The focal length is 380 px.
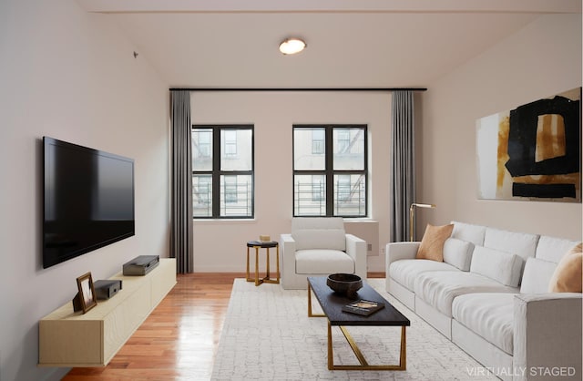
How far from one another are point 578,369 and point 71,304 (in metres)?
3.27

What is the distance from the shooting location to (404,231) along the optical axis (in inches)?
234

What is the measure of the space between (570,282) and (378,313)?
46.7 inches

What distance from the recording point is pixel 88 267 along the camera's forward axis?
10.3 feet

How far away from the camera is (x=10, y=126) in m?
2.19

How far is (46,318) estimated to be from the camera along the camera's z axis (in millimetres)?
2469

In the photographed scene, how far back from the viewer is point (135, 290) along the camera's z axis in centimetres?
316

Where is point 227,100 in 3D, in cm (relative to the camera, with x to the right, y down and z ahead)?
(-100, -140, 598)

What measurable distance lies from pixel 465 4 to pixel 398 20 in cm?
82

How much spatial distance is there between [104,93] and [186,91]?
2417 mm

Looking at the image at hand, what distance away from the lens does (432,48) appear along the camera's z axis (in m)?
4.42

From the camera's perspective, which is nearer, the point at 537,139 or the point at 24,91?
the point at 24,91

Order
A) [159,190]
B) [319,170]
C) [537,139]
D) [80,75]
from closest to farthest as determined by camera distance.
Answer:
[80,75] → [537,139] → [159,190] → [319,170]

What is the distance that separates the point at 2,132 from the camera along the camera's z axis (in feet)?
6.97

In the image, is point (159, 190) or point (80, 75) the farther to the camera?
point (159, 190)

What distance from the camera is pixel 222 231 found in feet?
19.6

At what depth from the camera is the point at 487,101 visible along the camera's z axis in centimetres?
443

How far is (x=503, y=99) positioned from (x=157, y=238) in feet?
14.9

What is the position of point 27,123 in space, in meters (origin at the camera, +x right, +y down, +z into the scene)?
(-1.62, -0.41, 2.35)

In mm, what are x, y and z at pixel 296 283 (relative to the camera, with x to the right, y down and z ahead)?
(61, 1129, 4672)

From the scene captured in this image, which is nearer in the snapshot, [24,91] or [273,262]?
[24,91]

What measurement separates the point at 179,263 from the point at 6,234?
3.71 m

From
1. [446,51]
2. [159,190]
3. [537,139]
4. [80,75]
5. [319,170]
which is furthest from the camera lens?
[319,170]
